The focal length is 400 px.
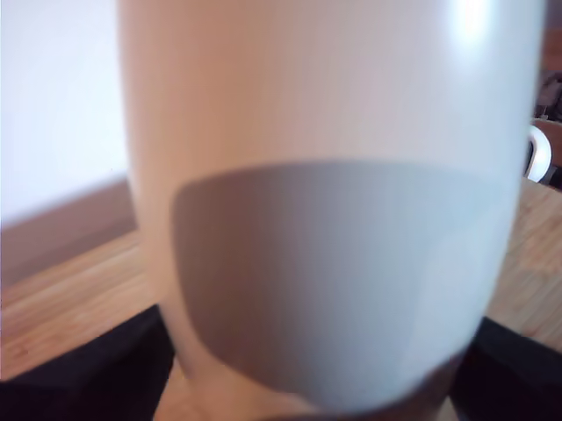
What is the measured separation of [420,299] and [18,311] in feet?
0.843

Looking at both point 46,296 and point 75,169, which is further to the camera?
point 75,169

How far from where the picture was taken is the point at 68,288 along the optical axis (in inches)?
10.04

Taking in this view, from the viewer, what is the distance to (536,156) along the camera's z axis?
448 mm

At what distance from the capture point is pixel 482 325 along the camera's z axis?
99 mm

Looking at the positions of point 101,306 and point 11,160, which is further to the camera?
point 11,160

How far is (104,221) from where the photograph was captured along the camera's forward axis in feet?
1.400

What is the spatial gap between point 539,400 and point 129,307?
221mm

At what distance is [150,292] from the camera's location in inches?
9.87

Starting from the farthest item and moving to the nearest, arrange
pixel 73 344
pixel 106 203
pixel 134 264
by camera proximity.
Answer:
pixel 106 203
pixel 134 264
pixel 73 344

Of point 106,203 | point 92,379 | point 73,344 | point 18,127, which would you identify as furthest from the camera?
point 106,203

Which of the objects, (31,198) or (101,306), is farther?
(31,198)

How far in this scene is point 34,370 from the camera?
0.085 m

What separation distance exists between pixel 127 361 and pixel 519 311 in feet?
0.714

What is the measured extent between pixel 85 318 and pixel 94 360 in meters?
0.171

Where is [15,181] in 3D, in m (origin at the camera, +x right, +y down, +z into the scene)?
(-0.242, -0.033, 0.350)

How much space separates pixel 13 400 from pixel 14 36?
1.073 ft

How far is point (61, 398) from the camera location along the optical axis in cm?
7.4

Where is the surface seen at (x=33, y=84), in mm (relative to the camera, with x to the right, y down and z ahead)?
(-207, -108, 321)

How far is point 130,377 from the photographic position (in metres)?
0.098

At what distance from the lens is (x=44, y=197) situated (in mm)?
375

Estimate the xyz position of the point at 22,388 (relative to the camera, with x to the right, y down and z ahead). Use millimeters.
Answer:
(-45, 29, 67)

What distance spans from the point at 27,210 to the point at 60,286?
156 mm
